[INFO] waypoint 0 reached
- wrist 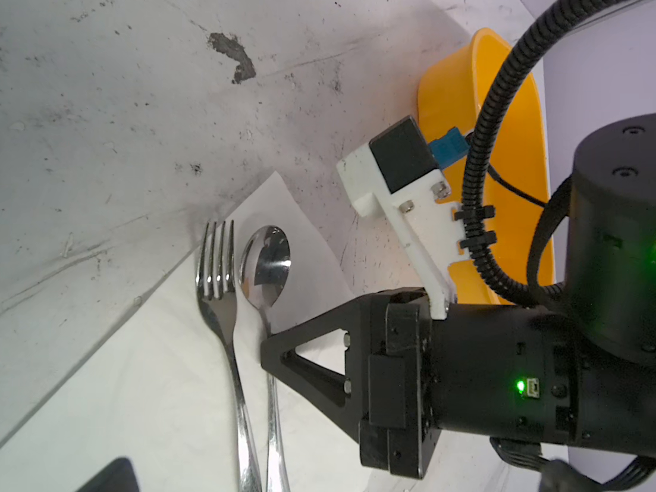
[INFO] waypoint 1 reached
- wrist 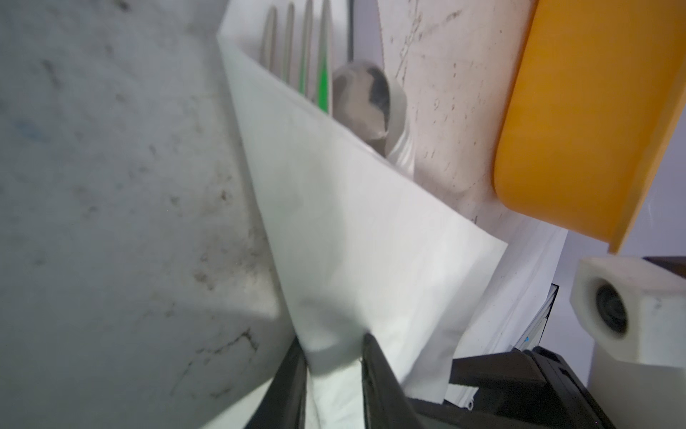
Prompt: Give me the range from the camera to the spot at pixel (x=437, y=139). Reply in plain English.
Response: In this image, the depth of the spot at pixel (x=437, y=139) is roughly 115 millimeters.

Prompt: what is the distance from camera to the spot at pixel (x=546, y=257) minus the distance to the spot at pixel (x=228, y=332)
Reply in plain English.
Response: The distance from the camera to the spot at pixel (x=546, y=257) exceeds that to the spot at pixel (x=228, y=332) by 283 millimeters.

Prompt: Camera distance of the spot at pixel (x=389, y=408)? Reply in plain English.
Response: The spot at pixel (x=389, y=408) is at a depth of 61 millimeters.

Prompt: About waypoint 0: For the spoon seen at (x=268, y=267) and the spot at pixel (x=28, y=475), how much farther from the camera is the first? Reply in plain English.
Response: The depth offset of the spoon seen at (x=268, y=267) relative to the spot at pixel (x=28, y=475) is 83 millimeters.

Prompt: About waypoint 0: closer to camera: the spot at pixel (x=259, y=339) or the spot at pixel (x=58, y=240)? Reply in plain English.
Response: Weighing the spot at pixel (x=259, y=339) against the spot at pixel (x=58, y=240) for camera distance, the nearer is the spot at pixel (x=58, y=240).

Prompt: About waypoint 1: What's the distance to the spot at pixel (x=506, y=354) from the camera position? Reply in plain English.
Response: The camera sees the spot at pixel (x=506, y=354) at a depth of 144 millimeters.

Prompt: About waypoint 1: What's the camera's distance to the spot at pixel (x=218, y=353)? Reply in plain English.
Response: The estimated depth of the spot at pixel (x=218, y=353) from the camera is 76 millimeters.

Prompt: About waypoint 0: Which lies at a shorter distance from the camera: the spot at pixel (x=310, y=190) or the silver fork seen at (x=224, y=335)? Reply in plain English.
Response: Of the spot at pixel (x=310, y=190) and the silver fork seen at (x=224, y=335), the lower depth value goes to the silver fork seen at (x=224, y=335).

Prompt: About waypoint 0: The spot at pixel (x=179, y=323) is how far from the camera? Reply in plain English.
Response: The spot at pixel (x=179, y=323) is at a depth of 209 millimeters.

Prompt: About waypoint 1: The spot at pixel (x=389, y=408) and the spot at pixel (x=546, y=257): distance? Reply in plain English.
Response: Taking depth into account, the spot at pixel (x=389, y=408) and the spot at pixel (x=546, y=257) are 423 millimeters apart.

